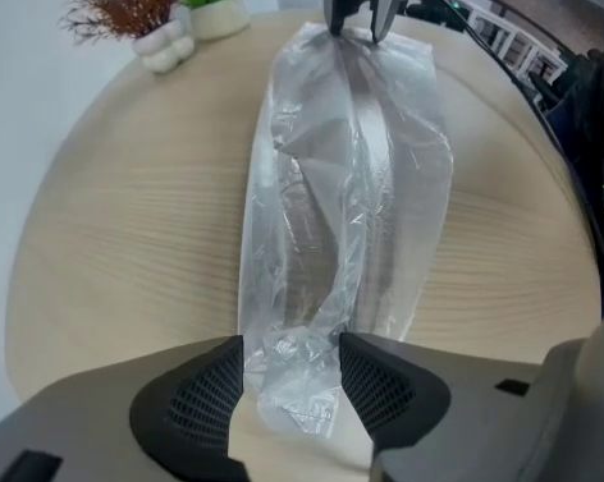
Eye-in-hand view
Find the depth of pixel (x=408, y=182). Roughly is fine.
Somewhere near 13 centimeters.
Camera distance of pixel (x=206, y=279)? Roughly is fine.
The camera is 12 centimeters from pixel (x=206, y=279).
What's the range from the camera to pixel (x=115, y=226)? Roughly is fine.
I'd estimate 14 centimeters.
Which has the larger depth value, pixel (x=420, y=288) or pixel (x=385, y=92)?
Pixel (x=385, y=92) is farther.
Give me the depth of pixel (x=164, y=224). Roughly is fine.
14 centimeters, roughly.
